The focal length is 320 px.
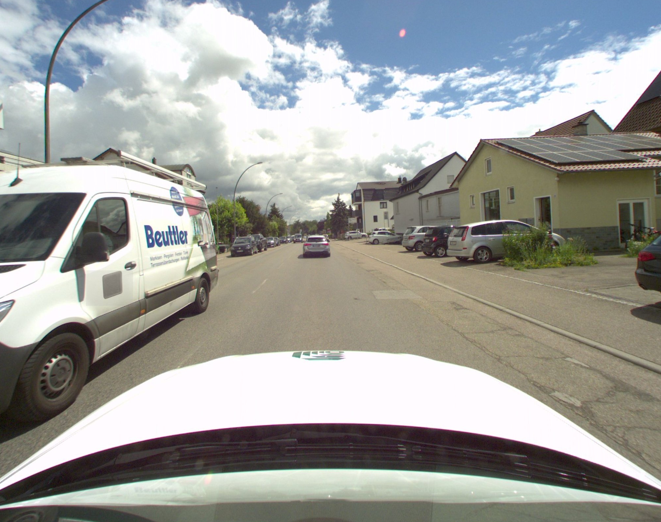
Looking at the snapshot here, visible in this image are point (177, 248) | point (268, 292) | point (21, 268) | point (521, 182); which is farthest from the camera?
point (521, 182)

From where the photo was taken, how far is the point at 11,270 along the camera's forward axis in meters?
2.76

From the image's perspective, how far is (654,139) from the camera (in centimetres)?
1728

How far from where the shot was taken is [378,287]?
895cm

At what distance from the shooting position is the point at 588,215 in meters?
14.6

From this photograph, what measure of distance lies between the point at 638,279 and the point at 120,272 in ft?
25.4

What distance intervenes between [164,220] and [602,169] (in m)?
16.8

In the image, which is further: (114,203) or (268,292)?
(268,292)

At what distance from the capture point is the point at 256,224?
46.5 m

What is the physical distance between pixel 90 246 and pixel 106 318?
2.66 feet

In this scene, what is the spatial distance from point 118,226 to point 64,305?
4.34 feet

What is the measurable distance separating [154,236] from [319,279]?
6606 mm

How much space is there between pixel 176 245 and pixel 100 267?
1.95 meters

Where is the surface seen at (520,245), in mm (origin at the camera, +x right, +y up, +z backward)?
(6421, 550, -11151)

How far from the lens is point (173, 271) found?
5065 millimetres

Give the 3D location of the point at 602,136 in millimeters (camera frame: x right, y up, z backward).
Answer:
(15417, 7040, -18327)

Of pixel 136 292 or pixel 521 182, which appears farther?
pixel 521 182

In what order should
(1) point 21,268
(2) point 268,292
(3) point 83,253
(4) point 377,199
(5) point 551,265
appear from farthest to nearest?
(4) point 377,199 > (5) point 551,265 > (2) point 268,292 > (3) point 83,253 > (1) point 21,268

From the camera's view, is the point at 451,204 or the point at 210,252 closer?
the point at 210,252

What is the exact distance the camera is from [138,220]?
4.20m

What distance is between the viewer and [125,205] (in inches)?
156

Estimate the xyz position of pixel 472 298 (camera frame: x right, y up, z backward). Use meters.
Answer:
(3.16, -0.81, -7.44)

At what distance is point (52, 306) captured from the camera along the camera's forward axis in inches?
109
